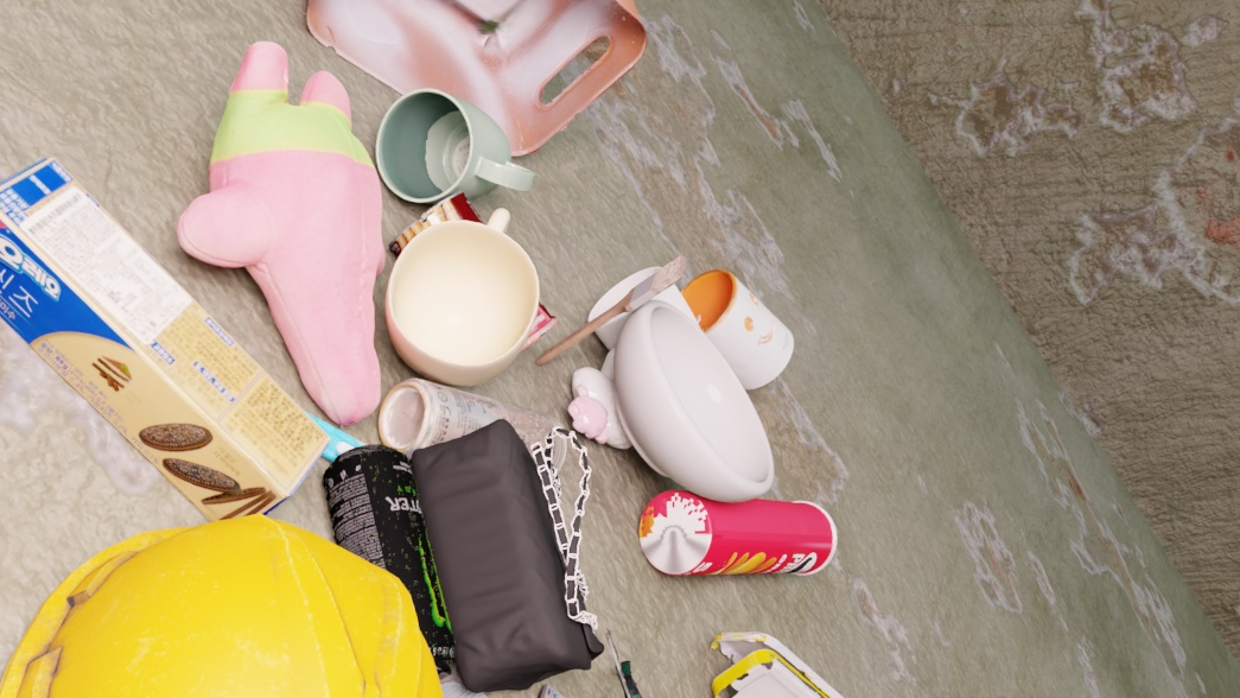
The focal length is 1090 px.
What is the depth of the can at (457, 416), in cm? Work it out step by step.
Opposite edges: (385, 395), (544, 438)
Physical span parallel to the image plane ≈ 11.2 cm
Span in the image = √((544 − 385)² + (438 − 395)²) = 165 px
Distance from the camera = focal length × physical span ÷ span in the image = 1090 × 11.2 ÷ 165 = 74.0 cm
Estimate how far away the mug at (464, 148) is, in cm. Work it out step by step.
Opposite edges: (377, 171), (532, 172)
Physical span parallel to the image plane ≈ 12.2 cm
Span in the image = √((532 − 377)² + (172 − 171)²) = 155 px
Distance from the camera = focal length × physical span ÷ span in the image = 1090 × 12.2 ÷ 155 = 85.8 cm
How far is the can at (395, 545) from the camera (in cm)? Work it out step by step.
Opposite edges: (383, 446), (442, 675)
Physical span parallel to the image plane ≈ 13.5 cm
Span in the image = √((442 − 383)² + (675 − 446)²) = 236 px
Distance from the camera = focal length × physical span ÷ span in the image = 1090 × 13.5 ÷ 236 = 62.4 cm
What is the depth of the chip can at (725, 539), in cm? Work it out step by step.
Opposite edges: (638, 532), (837, 532)
Physical span parallel to the image plane ≈ 17.1 cm
Span in the image = 837 − 638 = 199 px
Distance from the camera = focal length × physical span ÷ span in the image = 1090 × 17.1 ÷ 199 = 93.7 cm
